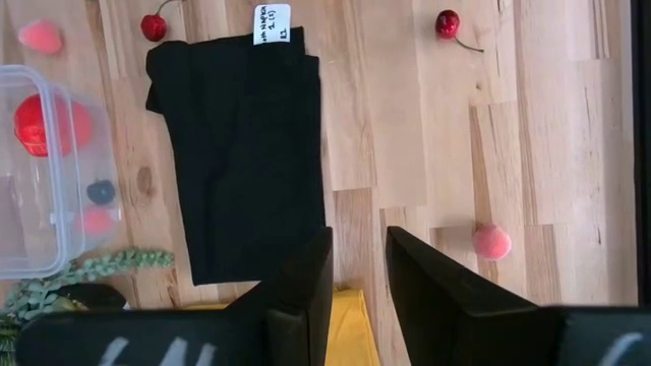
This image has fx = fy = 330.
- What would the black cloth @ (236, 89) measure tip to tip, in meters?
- 0.238 m
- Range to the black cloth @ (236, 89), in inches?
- 12.4 in
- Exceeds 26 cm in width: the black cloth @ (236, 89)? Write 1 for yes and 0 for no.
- 0
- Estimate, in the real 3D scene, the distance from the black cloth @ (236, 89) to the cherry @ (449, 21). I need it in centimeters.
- 20.1 cm
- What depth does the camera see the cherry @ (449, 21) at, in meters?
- 0.284 m
